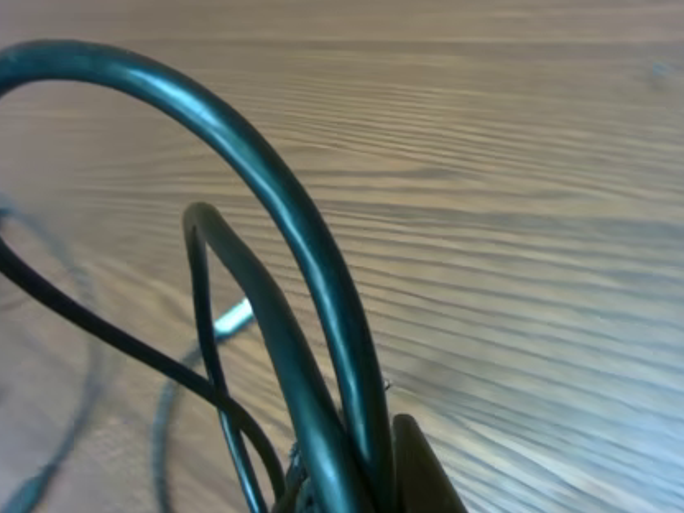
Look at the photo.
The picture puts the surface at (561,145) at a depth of 26.6 centimetres.
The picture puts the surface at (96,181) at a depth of 45.9 centimetres.
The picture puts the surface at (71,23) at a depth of 64.5 centimetres.
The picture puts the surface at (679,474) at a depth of 18.6 centimetres.
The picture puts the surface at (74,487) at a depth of 32.3 centimetres.
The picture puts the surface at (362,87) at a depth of 35.6 centimetres.
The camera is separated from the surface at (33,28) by 69.3 centimetres.
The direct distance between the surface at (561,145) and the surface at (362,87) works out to 14.5 centimetres.
